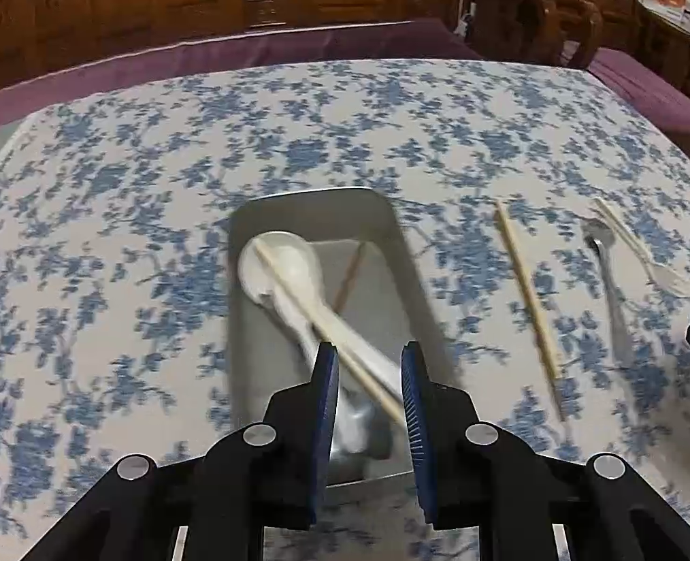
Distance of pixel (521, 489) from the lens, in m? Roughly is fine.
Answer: Looks like 0.06 m.
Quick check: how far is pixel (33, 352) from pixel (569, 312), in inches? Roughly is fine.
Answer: Around 17 in, point to point.
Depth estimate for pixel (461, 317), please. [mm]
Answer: Looks like 303 mm.
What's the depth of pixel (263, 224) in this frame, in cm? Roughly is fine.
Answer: It's roughly 31 cm from the lens.
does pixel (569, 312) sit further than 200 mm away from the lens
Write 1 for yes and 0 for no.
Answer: 1
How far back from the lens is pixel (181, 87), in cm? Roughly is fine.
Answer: Depth: 56 cm.
